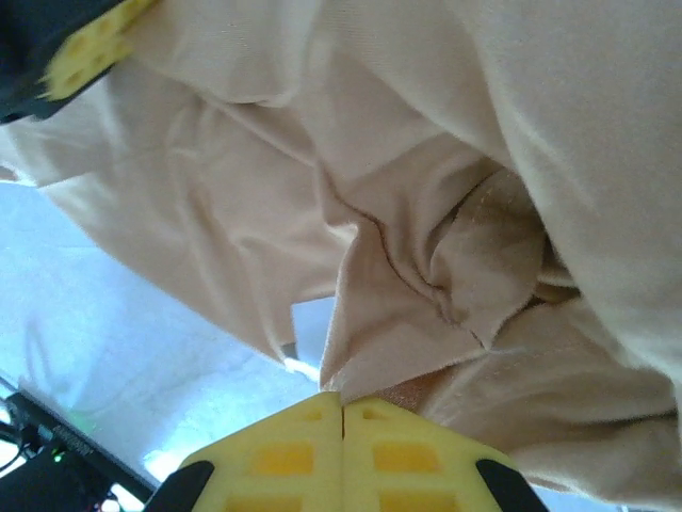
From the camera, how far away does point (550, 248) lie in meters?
0.10

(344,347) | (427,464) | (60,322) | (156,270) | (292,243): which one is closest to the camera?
(427,464)

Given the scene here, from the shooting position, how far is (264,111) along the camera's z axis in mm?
131

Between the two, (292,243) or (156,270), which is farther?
(156,270)

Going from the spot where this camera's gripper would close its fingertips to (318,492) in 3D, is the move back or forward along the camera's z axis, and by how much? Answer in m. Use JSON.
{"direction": "back", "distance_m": 0.037}

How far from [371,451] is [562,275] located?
64 millimetres

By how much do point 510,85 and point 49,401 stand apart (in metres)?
0.41

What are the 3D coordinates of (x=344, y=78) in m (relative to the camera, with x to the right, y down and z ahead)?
(0.002, -0.045, 0.104)

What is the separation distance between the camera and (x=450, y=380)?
0.11 m

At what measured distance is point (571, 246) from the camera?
0.08 metres

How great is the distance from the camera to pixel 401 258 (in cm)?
11.4

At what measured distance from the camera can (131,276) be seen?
0.23 m

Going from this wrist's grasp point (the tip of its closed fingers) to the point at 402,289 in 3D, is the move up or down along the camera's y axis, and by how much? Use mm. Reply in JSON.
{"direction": "up", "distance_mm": 26}

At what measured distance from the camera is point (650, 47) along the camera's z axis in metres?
0.07

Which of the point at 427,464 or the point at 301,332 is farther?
the point at 301,332

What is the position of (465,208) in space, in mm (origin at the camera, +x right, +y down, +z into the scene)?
(32, -12, 105)

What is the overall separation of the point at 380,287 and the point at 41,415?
0.38 metres

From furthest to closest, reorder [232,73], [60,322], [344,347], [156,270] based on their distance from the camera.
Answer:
[60,322] > [156,270] > [232,73] > [344,347]

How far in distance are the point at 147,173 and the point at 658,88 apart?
17.4 cm

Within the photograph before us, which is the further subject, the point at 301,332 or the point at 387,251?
the point at 301,332

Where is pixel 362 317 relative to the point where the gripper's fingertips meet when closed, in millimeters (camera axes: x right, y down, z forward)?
(5, -20, 10)

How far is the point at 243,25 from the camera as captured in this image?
0.379 ft

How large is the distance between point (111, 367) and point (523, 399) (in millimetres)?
260

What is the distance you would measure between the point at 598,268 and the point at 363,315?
0.05 metres

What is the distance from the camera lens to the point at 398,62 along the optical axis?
0.307 ft

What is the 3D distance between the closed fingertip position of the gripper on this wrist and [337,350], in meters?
0.01

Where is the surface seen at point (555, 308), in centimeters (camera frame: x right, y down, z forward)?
(5.4, 1.3, 10.3)
